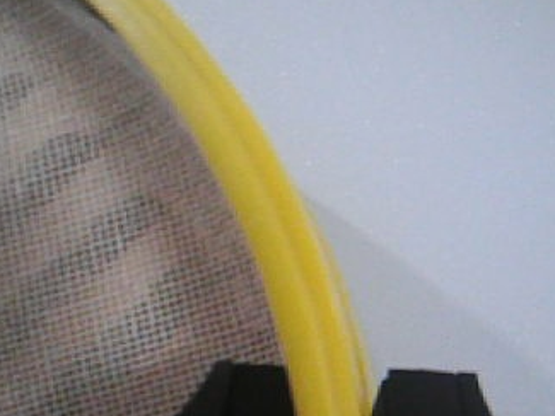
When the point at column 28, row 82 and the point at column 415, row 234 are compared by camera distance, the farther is the point at column 415, row 234.
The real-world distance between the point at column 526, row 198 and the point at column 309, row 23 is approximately 8.6 centimetres.
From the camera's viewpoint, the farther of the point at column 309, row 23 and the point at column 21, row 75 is the point at column 309, row 23.
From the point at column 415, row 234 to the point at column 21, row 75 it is 12.8 centimetres.
